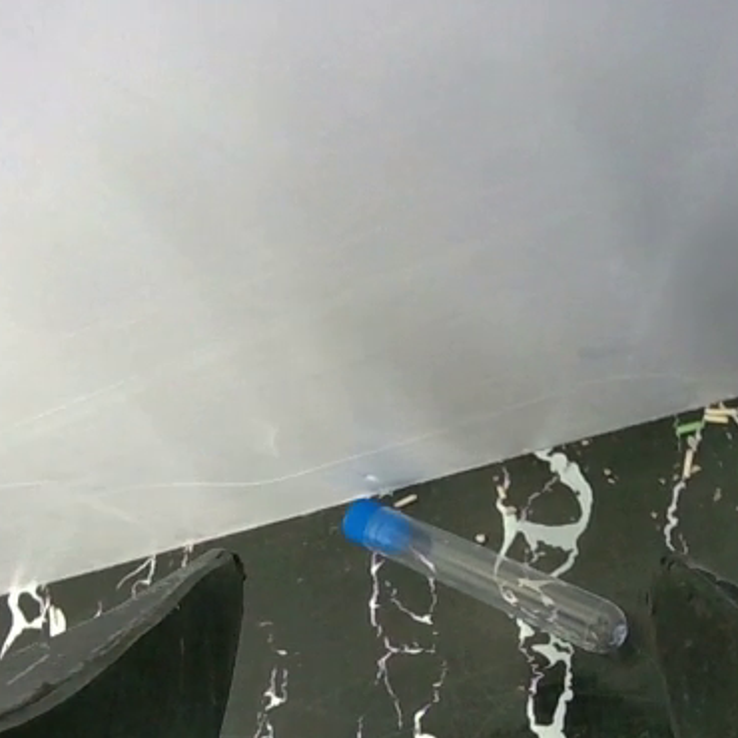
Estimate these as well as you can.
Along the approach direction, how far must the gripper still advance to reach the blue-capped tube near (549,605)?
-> 1.5 centimetres
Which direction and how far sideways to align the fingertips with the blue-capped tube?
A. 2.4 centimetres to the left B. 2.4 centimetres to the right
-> B.
